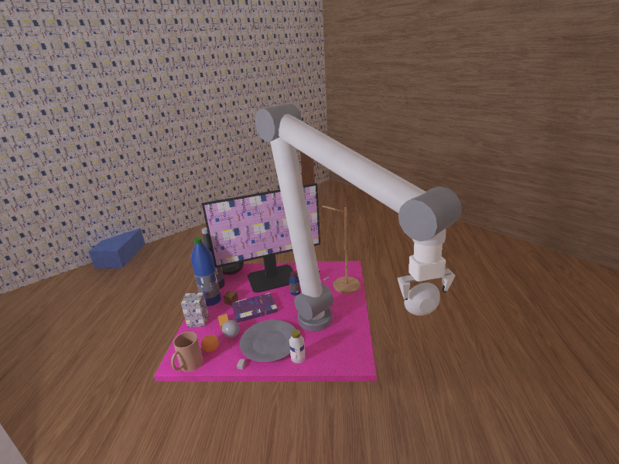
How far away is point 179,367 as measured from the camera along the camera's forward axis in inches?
49.56

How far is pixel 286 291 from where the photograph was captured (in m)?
1.669

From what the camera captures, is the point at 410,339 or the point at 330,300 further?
the point at 410,339

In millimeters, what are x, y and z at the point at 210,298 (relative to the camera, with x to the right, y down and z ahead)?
(-428, 291, 1590)

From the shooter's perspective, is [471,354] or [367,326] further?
[471,354]

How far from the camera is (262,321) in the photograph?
1468 millimetres

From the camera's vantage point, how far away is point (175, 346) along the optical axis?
4.069ft

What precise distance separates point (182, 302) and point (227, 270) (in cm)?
43.0

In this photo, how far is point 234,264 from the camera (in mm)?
1882

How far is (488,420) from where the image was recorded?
6.602ft

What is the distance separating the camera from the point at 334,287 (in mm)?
1653

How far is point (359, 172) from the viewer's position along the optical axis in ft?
3.207

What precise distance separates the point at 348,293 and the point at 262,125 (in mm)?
820

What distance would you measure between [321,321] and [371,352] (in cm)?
22.2

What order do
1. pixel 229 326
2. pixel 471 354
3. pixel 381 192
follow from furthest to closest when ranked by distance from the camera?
pixel 471 354
pixel 229 326
pixel 381 192

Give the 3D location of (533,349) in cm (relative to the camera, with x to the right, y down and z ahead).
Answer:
(149.2, 78.6, 243.7)

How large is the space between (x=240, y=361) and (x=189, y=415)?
1.161 meters

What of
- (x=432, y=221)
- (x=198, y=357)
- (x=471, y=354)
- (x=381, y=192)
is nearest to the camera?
(x=432, y=221)

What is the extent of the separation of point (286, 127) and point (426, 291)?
64.1cm

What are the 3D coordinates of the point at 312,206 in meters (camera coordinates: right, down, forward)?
(0.012, -0.115, 1.668)

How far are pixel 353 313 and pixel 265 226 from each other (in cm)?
53.4

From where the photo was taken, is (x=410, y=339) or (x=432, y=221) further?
(x=410, y=339)

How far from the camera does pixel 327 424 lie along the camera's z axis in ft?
6.709
